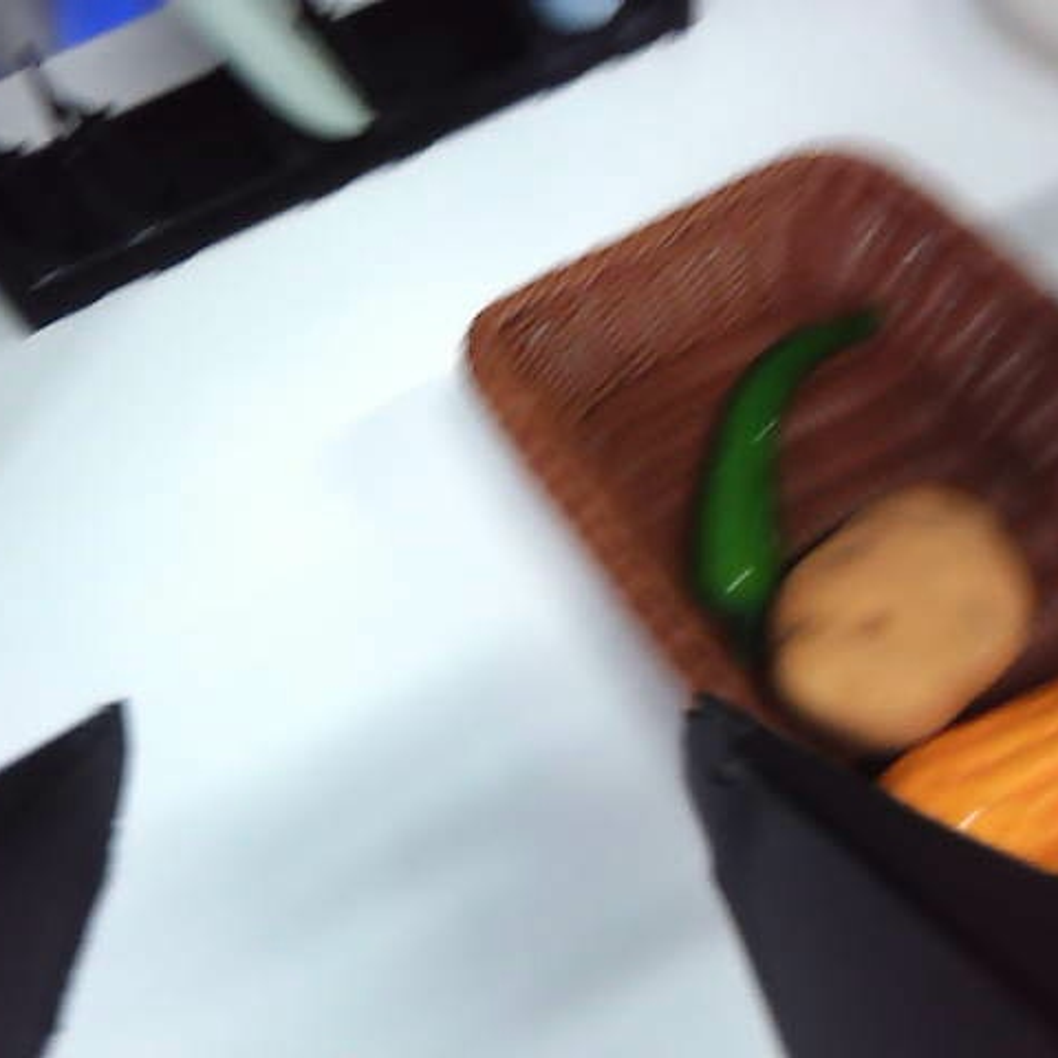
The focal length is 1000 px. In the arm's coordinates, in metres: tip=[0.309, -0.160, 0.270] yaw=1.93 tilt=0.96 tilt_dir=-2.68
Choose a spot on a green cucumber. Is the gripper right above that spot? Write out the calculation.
Green cucumber: at (746, 472)
Where the gripper would land: (528, 1018)
Error right in the image ≈ 0.098 m
Error up in the image ≈ 0.172 m
Image right, in the arm's axes = (cos(yaw), sin(yaw)) = (cos(1.93), sin(1.93)) = (-0.352, 0.936)
Image up, in the arm's axes = (-sin(yaw), cos(yaw)) = (-0.936, -0.352)
Move = error right × image right + error up × image up = 0.098 × (-0.352, 0.936) + 0.172 × (-0.936, -0.352) = (-0.195, 0.031) m
Target = tip + move = (0.309, -0.160) + (-0.195, 0.031) = (0.114, -0.129) m
Length of the move = √((-0.195)² + 0.031²) = 0.197 m
Lined up (within 0.02 m)? 0.197 ≥ 0.02, so no
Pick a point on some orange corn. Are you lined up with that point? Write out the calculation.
Orange corn: at (1010, 781)
Where the gripper would land: (528, 1018)
Error right in the image ≈ 0.142 m
Error up in the image ≈ 0.045 m
Image right, in the arm's axes = (cos(yaw), sin(yaw)) = (cos(1.93), sin(1.93)) = (-0.352, 0.936)
Image up, in the arm's axes = (-sin(yaw), cos(yaw)) = (-0.936, -0.352)
Move = error right × image right + error up × image up = 0.142 × (-0.352, 0.936) + 0.045 × (-0.936, -0.352) = (-0.092, 0.117) m
Target = tip + move = (0.309, -0.160) + (-0.092, 0.117) = (0.217, -0.043) m
Length of the move = √((-0.092)² + 0.117²) = 0.149 m
Lined up (within 0.02 m)? 0.149 ≥ 0.02, so no
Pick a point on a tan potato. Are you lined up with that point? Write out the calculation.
Tan potato: at (900, 620)
Where the gripper would land: (528, 1018)
Error right in the image ≈ 0.123 m
Error up in the image ≈ 0.091 m
Image right, in the arm's axes = (cos(yaw), sin(yaw)) = (cos(1.93), sin(1.93)) = (-0.352, 0.936)
Image up, in the arm's axes = (-sin(yaw), cos(yaw)) = (-0.936, -0.352)
Move = error right × image right + error up × image up = 0.123 × (-0.352, 0.936) + 0.091 × (-0.936, -0.352) = (-0.128, 0.083) m
Target = tip + move = (0.309, -0.160) + (-0.128, 0.083) = (0.181, -0.077) m
Length of the move = √((-0.128)² + 0.083²) = 0.153 m
Lined up (within 0.02 m)? 0.153 ≥ 0.02, so no
